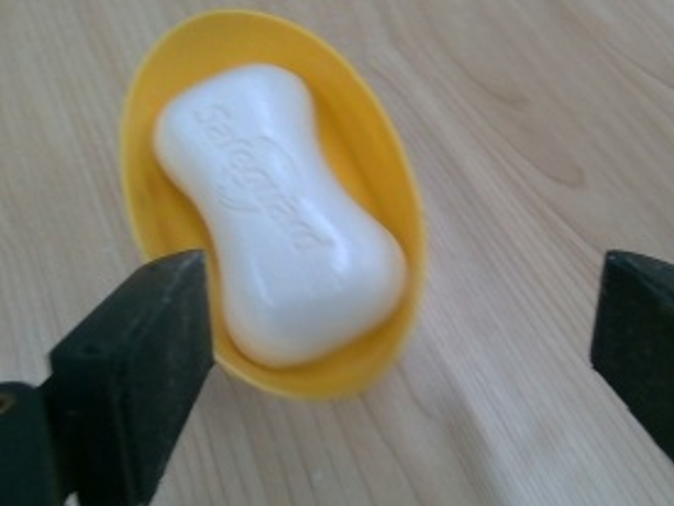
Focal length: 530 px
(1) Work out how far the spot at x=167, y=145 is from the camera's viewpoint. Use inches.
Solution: Its depth is about 6.1 in.
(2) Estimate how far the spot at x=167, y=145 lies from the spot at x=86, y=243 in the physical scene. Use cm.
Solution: They're about 7.4 cm apart.
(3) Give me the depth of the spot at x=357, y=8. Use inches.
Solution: Approximately 9.5 in.
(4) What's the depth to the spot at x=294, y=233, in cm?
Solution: Roughly 13.9 cm.
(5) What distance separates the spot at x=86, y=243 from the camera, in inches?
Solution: It's 8.1 in away.
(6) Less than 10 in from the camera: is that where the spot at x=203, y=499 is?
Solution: yep
